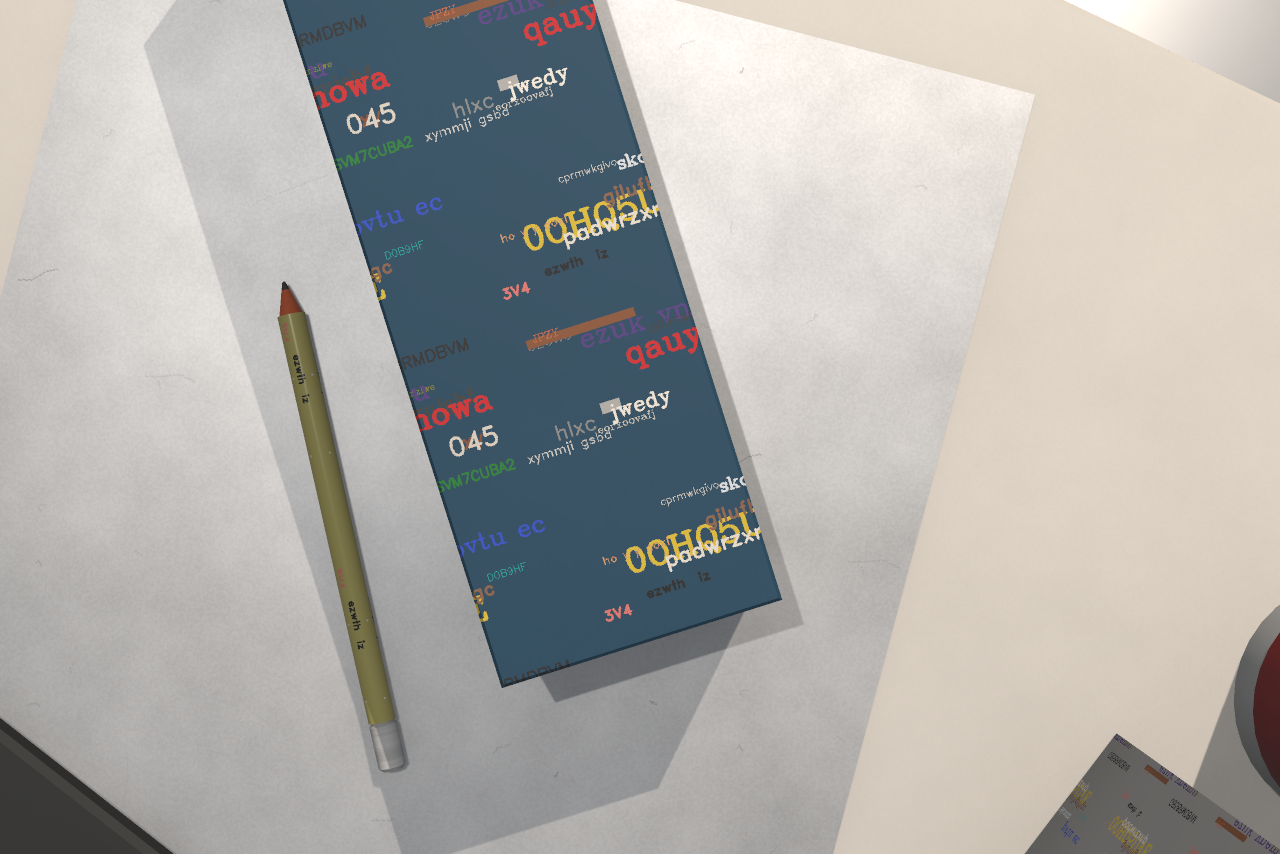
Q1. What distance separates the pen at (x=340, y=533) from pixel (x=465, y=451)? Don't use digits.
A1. Eight centimetres

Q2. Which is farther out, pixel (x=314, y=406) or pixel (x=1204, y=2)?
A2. Pixel (x=1204, y=2)

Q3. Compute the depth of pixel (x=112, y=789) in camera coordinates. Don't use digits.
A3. Forty-six centimetres

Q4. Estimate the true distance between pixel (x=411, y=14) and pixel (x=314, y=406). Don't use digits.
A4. Eleven centimetres

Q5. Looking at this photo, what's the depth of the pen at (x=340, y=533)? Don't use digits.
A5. Forty-five centimetres

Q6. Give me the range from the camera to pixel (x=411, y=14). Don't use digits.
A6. Thirty-nine centimetres

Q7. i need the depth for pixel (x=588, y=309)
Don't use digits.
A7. Thirty-nine centimetres

